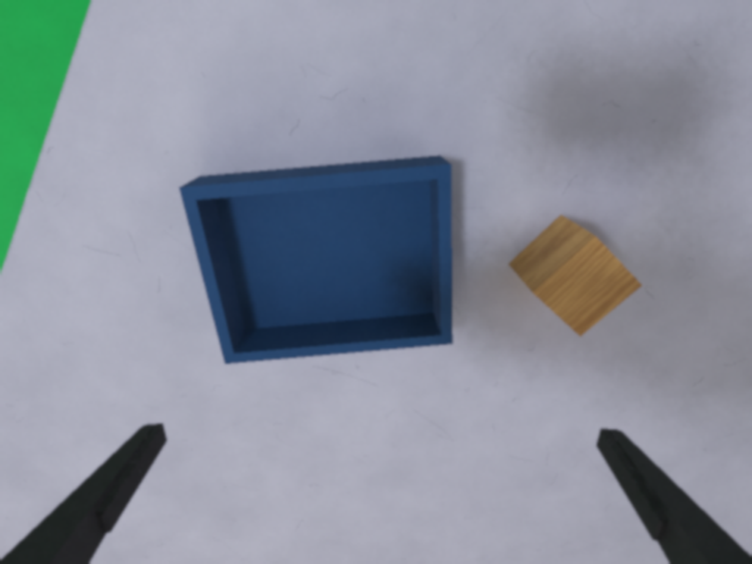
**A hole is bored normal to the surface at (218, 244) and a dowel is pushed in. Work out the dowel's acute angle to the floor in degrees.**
1

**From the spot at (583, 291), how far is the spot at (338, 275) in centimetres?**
13.9

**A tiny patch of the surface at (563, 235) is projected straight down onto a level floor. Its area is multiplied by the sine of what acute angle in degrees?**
0

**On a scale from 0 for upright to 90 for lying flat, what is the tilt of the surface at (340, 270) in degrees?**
90

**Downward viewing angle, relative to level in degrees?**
66

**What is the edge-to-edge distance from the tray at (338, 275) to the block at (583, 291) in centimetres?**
4.1

